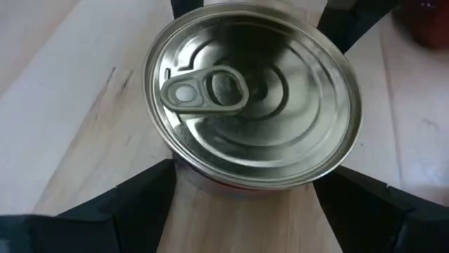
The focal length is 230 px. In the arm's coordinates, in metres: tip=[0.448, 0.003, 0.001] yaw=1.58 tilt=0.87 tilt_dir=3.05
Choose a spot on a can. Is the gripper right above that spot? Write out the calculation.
Can: at (252, 95)
Going straight down, the gripper lands at: (247, 168)
Error right in the image ≈ -0.003 m
Error up in the image ≈ 0.018 m
Image right, in the arm's axes = (cos(yaw), sin(yaw)) = (cos(1.58), sin(1.58)) = (-0.009, 1.000)
Image up, in the arm's axes = (-sin(yaw), cos(yaw)) = (-1.000, -0.009)
Move = error right × image right + error up × image up = -0.003 × (-0.009, 1.000) + 0.018 × (-1.000, -0.009) = (-0.018, -0.003) m
Target = tip + move = (0.448, 0.003) + (-0.018, -0.003) = (0.430, 0.000) m
Length of the move = √((-0.018)² + (-0.003)²) = 0.018 m
Lined up (within 0.02 m)? 0.018 < 0.02, so yes
